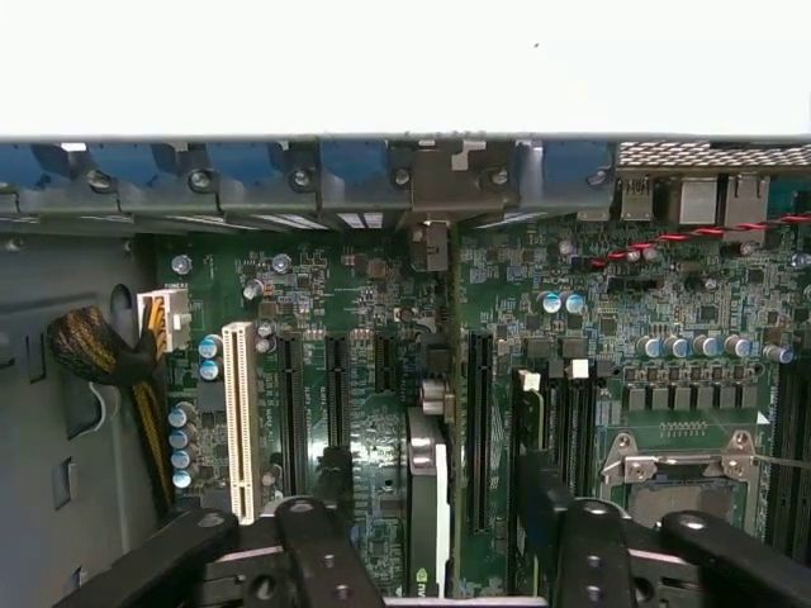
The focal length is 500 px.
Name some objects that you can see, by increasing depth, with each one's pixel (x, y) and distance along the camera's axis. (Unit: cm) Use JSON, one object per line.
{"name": "metal screw", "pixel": [689, 521], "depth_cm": 9.7}
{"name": "metal screw", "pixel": [96, 180], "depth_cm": 9.8}
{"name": "metal screw", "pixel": [199, 180], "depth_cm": 9.9}
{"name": "metal screw", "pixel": [300, 177], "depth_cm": 9.9}
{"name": "black cable bundle", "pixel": [80, 340], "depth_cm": 14.3}
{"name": "white power connector", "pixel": [178, 319], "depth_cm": 19.1}
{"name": "white expansion slot", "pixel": [237, 337], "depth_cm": 19.9}
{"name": "blue silver capacitor", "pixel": [208, 348], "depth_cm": 20.5}
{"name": "black expansion slot", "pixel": [384, 342], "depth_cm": 20.6}
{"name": "black expansion slot", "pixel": [337, 345], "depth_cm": 20.6}
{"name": "blue silver capacitor", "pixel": [550, 302], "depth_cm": 20.9}
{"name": "black expansion slot", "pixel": [479, 366], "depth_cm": 20.9}
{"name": "green circuit board", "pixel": [365, 291], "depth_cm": 21.3}
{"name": "black expansion slot", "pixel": [294, 440], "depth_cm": 21.7}

